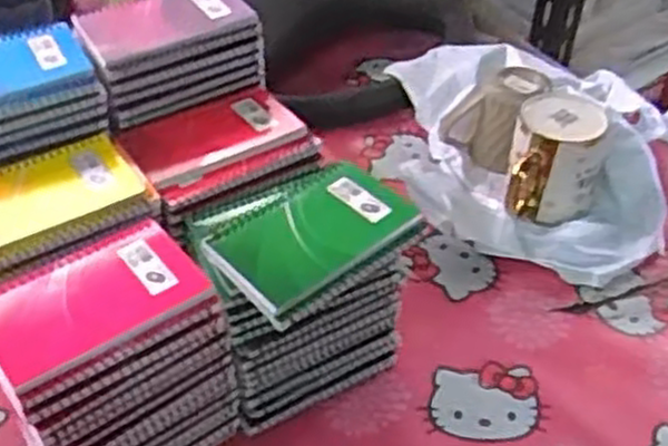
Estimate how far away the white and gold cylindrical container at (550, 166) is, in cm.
79.9
